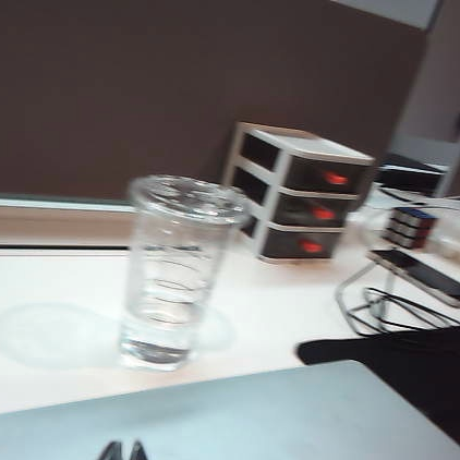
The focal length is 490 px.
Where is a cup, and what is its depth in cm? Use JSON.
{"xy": [188, 218], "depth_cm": 34.5}
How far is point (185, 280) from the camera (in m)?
0.373
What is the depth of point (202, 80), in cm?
69.3
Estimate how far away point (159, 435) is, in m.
0.318
